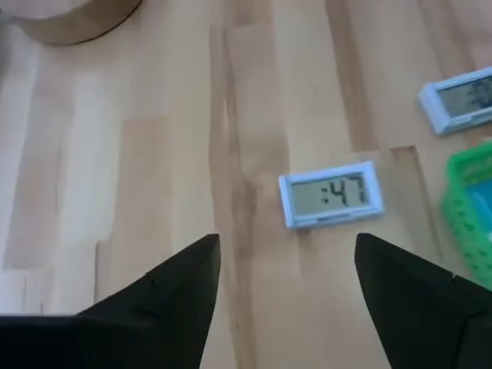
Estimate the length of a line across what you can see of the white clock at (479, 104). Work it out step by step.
Real span ≈ 3.6 cm
Edges: (470, 73), (485, 122)
Span in the image = √((485 − 470)² + (122 − 73)²) = 51 px
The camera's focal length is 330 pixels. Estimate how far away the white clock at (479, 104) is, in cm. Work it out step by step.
Depth = focal length × real span / span in the image = 330 × 3.6 / 51 = 23.3 cm
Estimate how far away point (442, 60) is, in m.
0.245
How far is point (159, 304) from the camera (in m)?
0.061
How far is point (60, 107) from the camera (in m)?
0.281
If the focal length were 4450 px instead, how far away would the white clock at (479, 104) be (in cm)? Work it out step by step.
Depth = focal length × real span / span in the image = 4450 × 3.6 / 51 = 314.1 cm
